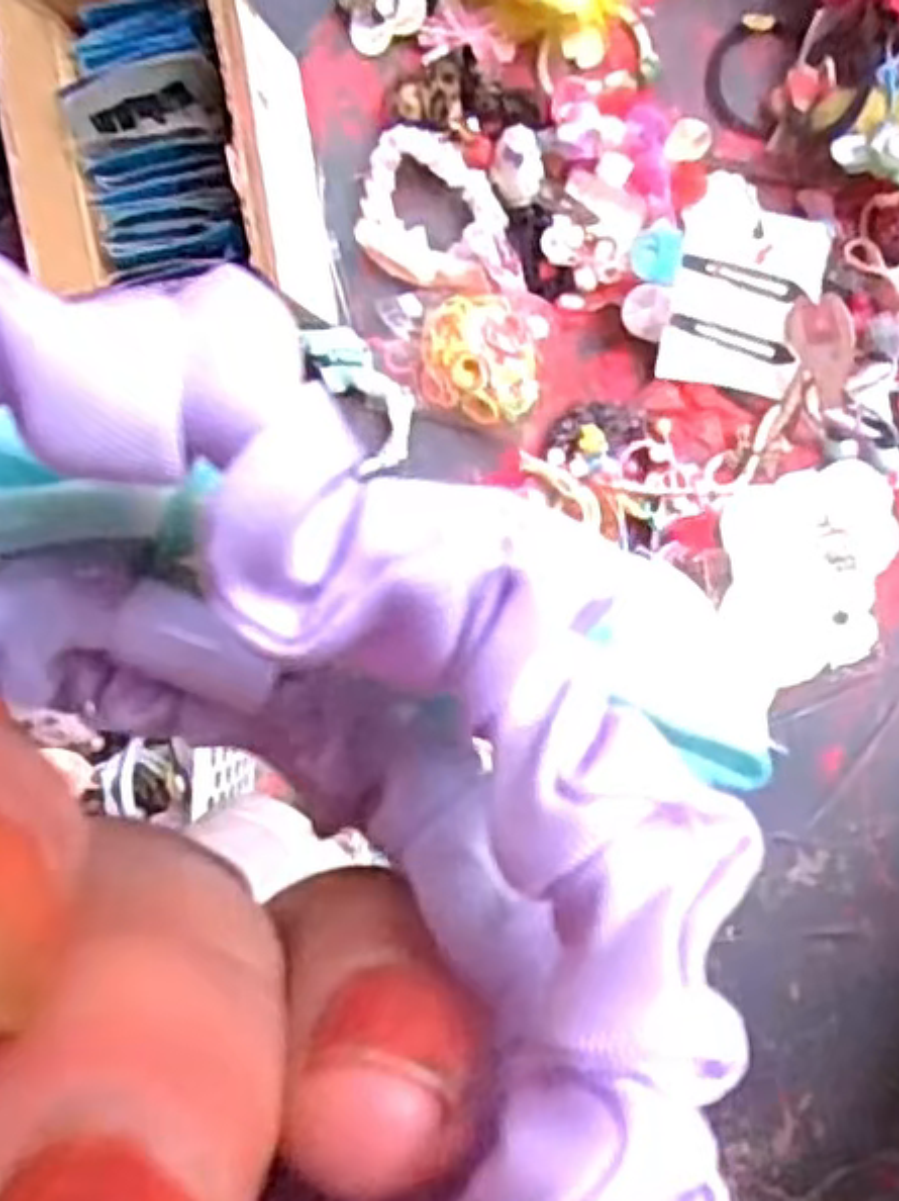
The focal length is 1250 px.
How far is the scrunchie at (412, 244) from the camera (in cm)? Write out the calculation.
Endpoints: (355, 223), (508, 223)
Real size ~ 7.0 cm
Apparent size = 508 - 355 = 153 px
Distance from the camera = focal length * real size / apparent size = 1250 * 7.0 / 153 = 57.2 cm
